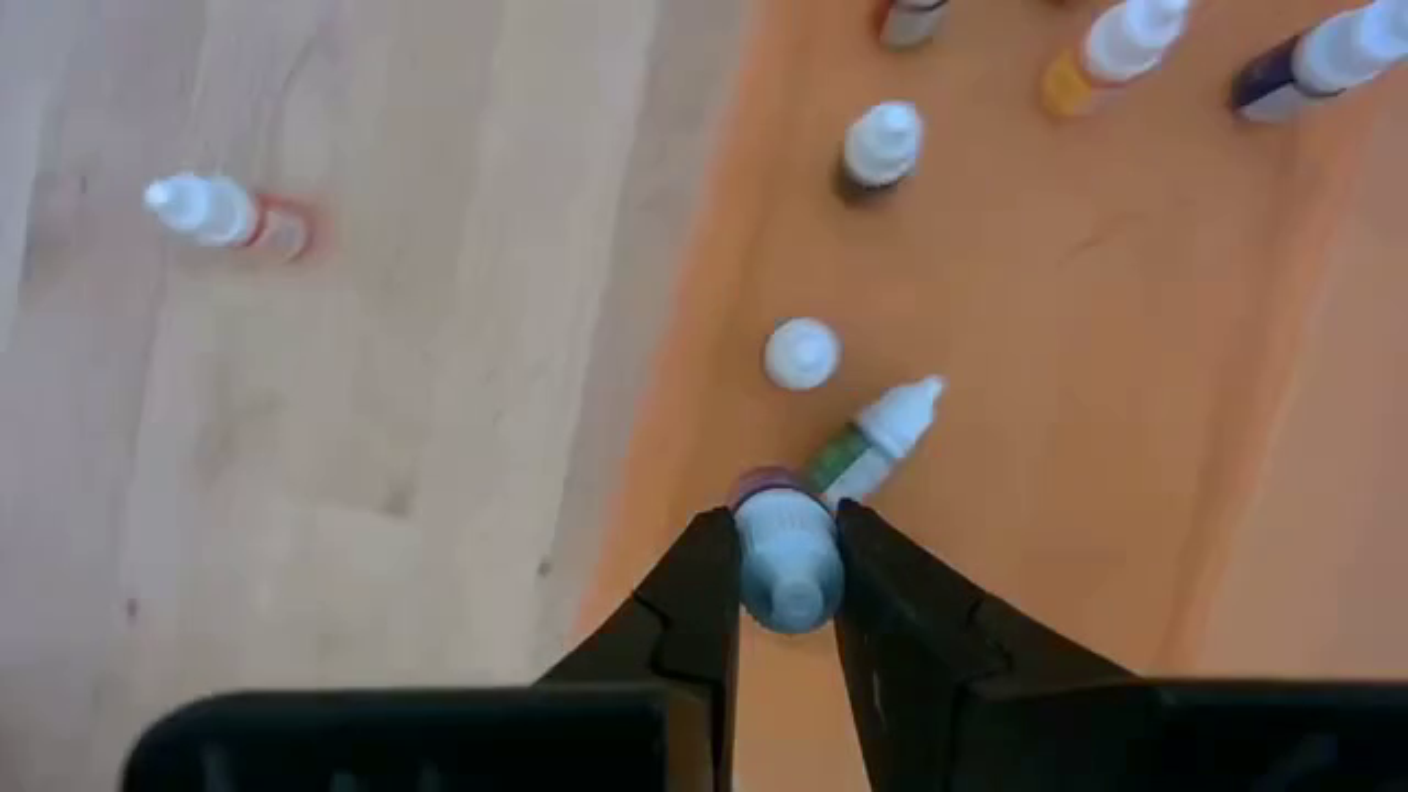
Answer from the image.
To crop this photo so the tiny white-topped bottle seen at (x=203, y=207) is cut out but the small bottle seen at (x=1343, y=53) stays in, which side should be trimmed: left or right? left
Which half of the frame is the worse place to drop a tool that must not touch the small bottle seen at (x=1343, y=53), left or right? right
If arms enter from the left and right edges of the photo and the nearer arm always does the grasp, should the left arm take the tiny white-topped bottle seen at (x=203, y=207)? yes
